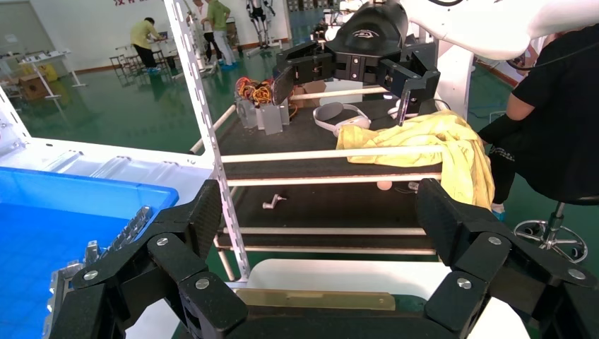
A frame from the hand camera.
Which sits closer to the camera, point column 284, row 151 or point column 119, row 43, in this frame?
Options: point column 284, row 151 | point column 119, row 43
point column 284, row 151
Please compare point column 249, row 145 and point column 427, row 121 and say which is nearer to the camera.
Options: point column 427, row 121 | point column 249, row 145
point column 427, row 121
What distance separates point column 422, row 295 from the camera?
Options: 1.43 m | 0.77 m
0.77 m
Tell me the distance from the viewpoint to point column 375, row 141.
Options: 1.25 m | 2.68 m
1.25 m
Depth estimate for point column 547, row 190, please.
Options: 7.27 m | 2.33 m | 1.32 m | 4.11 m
1.32 m
